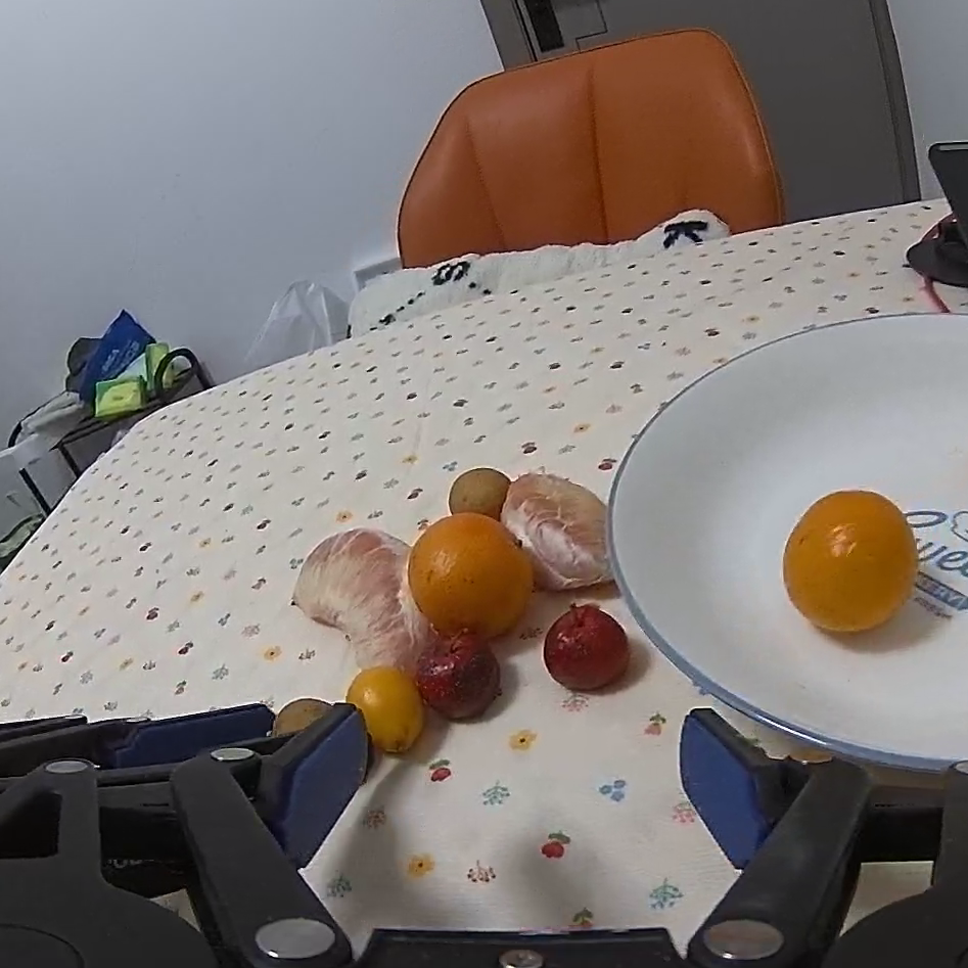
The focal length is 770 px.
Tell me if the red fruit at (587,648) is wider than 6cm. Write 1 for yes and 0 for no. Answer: 0
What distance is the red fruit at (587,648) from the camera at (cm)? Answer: 21.6cm.
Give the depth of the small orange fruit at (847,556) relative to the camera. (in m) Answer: 0.183m.
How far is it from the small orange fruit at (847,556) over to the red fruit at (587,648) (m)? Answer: 0.078m.
